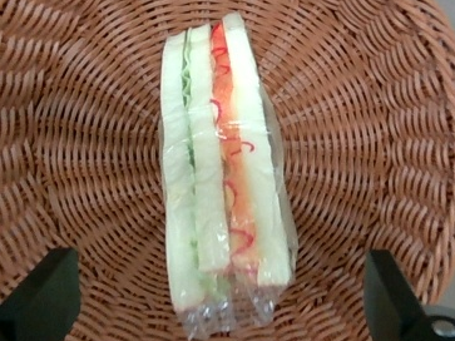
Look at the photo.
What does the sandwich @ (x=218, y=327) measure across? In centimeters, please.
5.2 cm
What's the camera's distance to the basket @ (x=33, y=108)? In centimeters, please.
29.4 cm
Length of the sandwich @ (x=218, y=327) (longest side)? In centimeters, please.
14.7 cm
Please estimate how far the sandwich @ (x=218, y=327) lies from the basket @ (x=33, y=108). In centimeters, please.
17.7 cm
